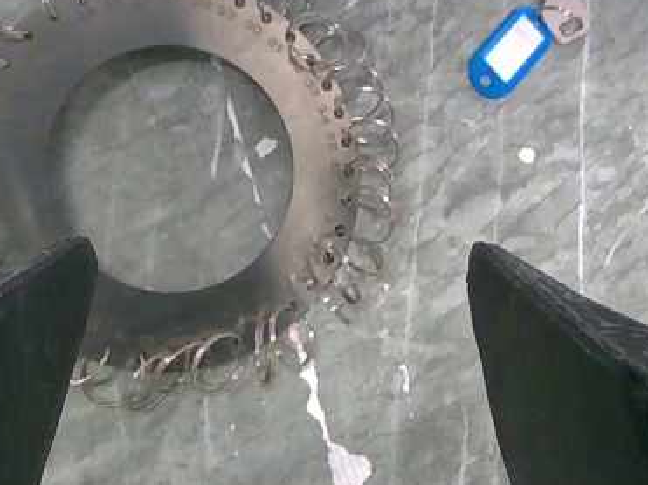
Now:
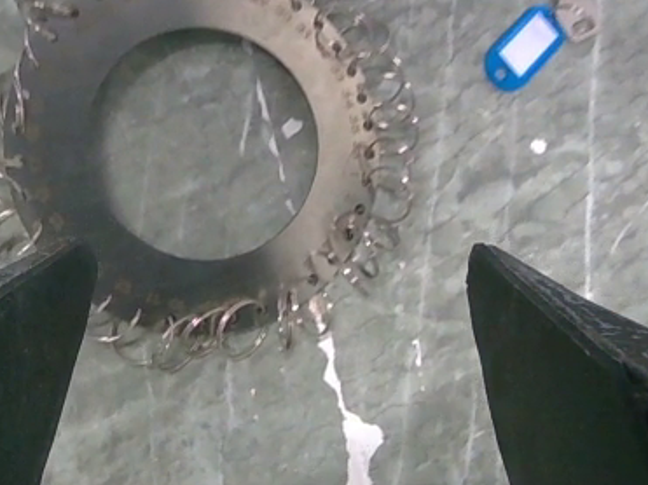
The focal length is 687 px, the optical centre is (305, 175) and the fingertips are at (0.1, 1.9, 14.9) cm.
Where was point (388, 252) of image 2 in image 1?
[371, 275]
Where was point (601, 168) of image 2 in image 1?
[593, 175]
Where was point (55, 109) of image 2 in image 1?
[9, 139]
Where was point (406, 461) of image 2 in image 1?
out of view
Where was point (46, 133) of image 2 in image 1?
[1, 166]
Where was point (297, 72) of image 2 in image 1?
[270, 88]
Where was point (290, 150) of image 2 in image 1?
[265, 171]
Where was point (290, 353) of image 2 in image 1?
[271, 385]
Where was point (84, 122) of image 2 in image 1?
[42, 152]
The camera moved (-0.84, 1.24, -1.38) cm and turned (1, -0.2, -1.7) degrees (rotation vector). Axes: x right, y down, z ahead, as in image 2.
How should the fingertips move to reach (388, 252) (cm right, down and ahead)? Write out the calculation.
In image 1: (371, 275)
Lens distortion: small
Corrected for the turn = (371, 275) rotated by (-1, 0.2, 1.7) degrees = (370, 289)
Disparity in y = 289 − 252 = 37 px
Pixels from centre = 289 − 175 = 114 px
Depth = (focal length × move down − pixels from centre × move ahead) / disparity = (687 × 1.24 − 114 × (-1.38)) / 37 = (851.88 − (-157.32)) / 37 = 1009.2 / 37 = 27.3 cm
Right of the camera = (x − centre x) × depth / focal length = (388 − 305) × 27.3 / 687 = 3.3 cm
Down from the camera = (y − centre y) × depth / focal length = (252 − 175) × 27.3 / 687 = 3.1 cm
From the fingertips = (right, down, depth) − fingertips = (3.3, 3.1, 27.3) − (0.1, 1.9, 14.9) = (3.2, 1.2, 12.4) cm
Between the fingers? no
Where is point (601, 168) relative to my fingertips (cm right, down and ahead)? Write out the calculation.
In image 1: (593, 175)
Lens distortion: small
Corrected for the turn = (593, 175) rotated by (-1, 0.2, 1.7) degrees = (596, 196)
Disparity in y = 196 − 168 = 28 px
Pixels from centre = 196 − 175 = 21 px
Depth = (focal length × move down − pixels from centre × move ahead) / disparity = (687 × 1.24 − 21 × (-1.38)) / 28 = (851.88 − (-28.98)) / 28 = 880.86 / 28 = 31.5 cm
Right of the camera = (x − centre x) × depth / focal length = (601 − 305) × 31.5 / 687 = 13.6 cm
Down from the camera = (y − centre y) × depth / focal length = (168 − 175) × 31.5 / 687 = -0.3 cm
From the fingertips = (right, down, depth) − fingertips = (13.6, -0.3, 31.5) − (0.1, 1.9, 14.9) = (13.5, -2.2, 16.6) cm
Between the fingers? no
